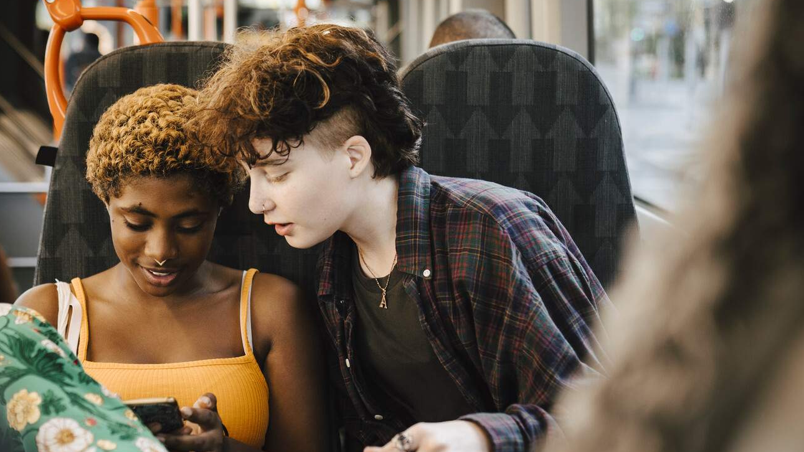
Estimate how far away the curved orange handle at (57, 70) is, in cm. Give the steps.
Edges: (53, 133), (160, 34)
Real span ≈ 30.4 cm
Span in pixels = √((160 − 53)² + (133 − 34)²) = 146 px
Focal length ≈ 910 px
Depth = focal length × real span / span in pixels = 910 × 30.4 / 146 = 189.5 cm
